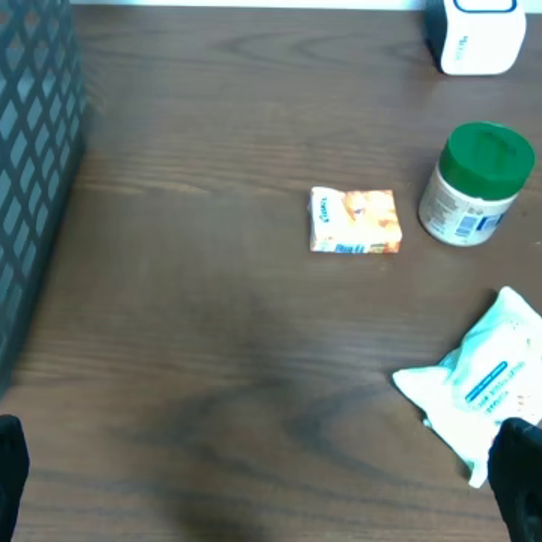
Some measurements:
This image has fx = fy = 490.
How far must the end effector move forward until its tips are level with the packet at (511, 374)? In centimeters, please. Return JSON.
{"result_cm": 19.4}

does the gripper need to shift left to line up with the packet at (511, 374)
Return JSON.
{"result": false}

